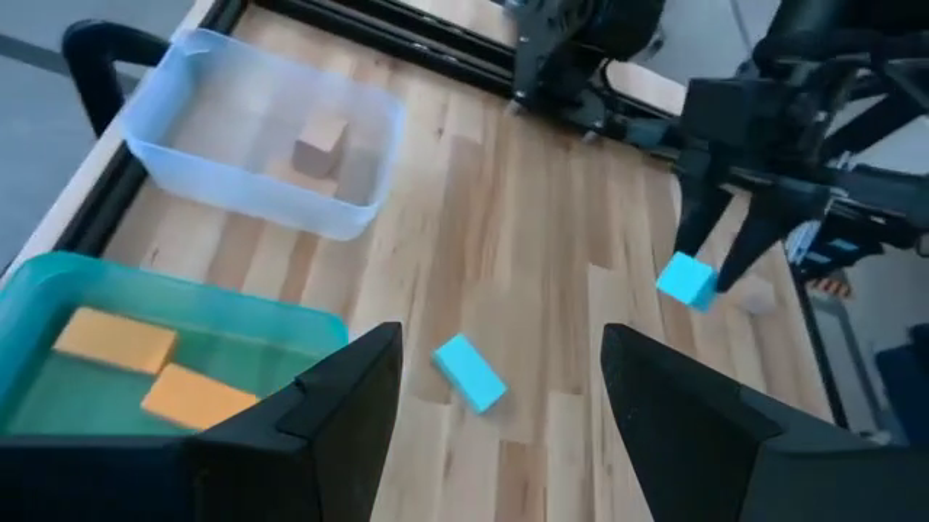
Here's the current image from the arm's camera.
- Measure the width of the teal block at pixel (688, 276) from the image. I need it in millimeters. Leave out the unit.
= 40
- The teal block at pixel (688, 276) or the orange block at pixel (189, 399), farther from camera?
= teal block
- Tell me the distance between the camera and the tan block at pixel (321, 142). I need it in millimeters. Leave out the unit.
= 395
